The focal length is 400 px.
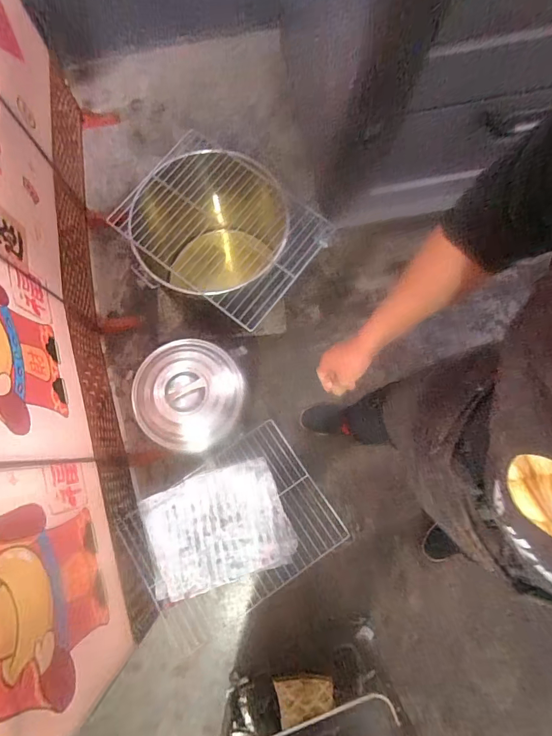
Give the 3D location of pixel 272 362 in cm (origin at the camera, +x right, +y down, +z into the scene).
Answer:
(-1.5, -2.6, 153.7)

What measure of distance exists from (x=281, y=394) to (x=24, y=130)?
1172mm

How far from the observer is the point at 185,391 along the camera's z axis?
1.09m

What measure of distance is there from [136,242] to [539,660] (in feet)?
5.95

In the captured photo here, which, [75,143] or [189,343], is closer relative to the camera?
[189,343]

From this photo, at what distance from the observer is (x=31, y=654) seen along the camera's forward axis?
25.62 inches

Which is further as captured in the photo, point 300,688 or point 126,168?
point 126,168

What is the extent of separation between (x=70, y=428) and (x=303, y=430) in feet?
2.54

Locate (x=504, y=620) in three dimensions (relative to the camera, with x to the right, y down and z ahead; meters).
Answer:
(0.754, 0.831, 1.395)

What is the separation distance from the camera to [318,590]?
4.512 feet

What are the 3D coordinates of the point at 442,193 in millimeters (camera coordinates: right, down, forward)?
(574, -607, 1403)

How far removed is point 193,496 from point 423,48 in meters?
1.23

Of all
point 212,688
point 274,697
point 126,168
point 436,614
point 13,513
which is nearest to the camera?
point 13,513

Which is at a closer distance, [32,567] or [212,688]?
[32,567]

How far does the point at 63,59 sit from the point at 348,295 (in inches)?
54.74

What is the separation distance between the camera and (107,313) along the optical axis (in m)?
1.48

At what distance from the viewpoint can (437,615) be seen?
138.6cm

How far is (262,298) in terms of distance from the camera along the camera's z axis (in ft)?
3.59

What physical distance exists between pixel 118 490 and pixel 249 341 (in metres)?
0.69

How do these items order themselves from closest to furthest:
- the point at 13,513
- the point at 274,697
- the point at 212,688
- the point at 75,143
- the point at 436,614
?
the point at 13,513
the point at 274,697
the point at 212,688
the point at 436,614
the point at 75,143

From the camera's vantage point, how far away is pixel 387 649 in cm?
131.5

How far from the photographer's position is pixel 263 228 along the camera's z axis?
1.17m

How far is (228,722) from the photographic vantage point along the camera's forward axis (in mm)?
1098
